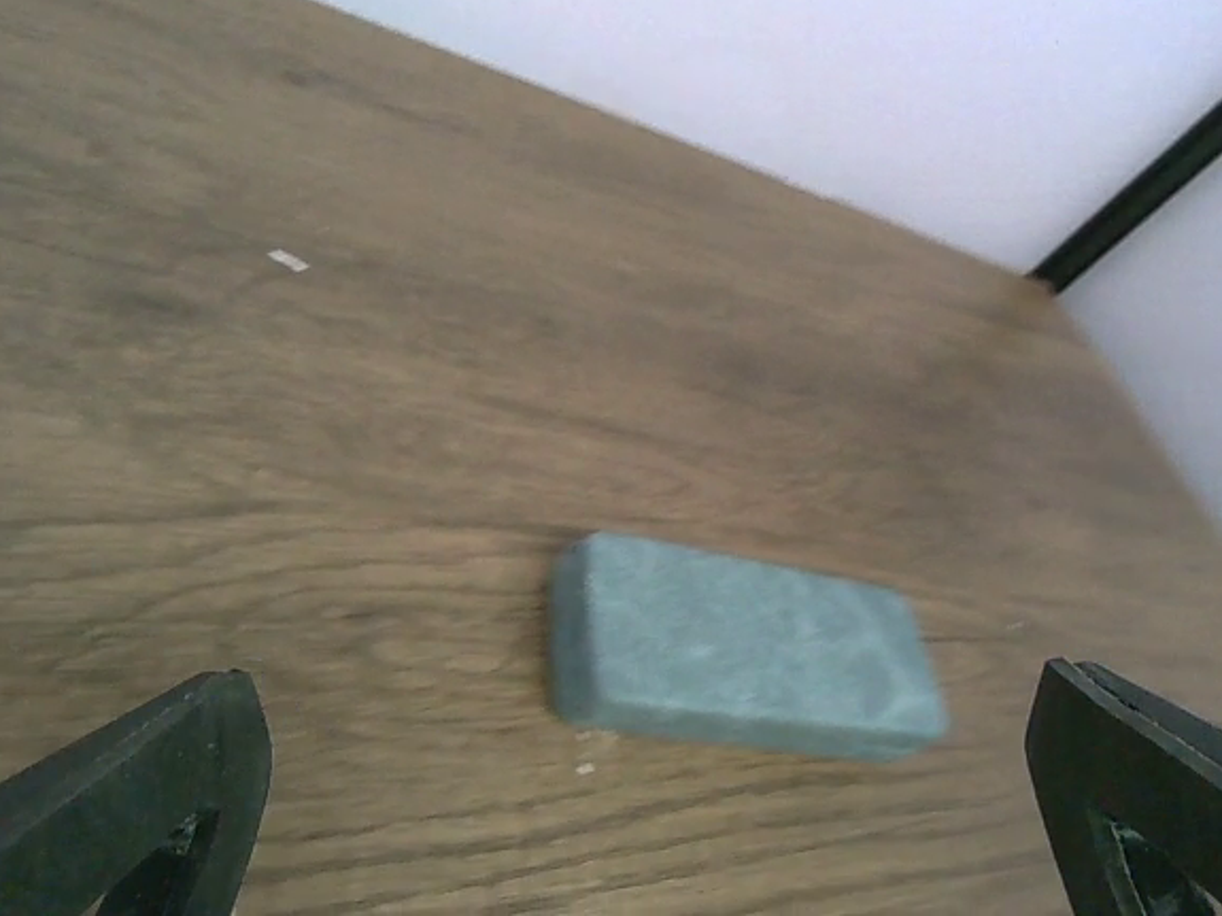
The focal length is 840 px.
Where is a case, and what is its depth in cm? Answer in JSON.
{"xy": [742, 645], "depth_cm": 30.4}
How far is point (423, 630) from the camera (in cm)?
28.3
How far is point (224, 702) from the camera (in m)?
0.09
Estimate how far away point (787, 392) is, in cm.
48.9
